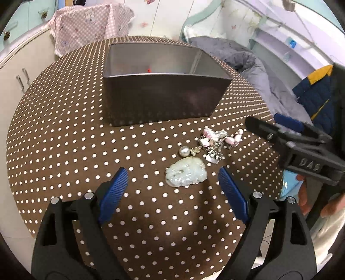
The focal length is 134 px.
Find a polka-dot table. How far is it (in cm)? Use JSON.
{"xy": [65, 150], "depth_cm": 11.0}
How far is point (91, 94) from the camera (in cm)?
16.3
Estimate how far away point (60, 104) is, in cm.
14.0
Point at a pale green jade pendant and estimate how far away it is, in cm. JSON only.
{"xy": [186, 173], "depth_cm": 12.4}
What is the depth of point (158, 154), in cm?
13.9
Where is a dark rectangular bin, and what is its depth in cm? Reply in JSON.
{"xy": [164, 86], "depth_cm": 12.0}
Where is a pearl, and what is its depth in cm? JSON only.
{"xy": [184, 150], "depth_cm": 14.1}
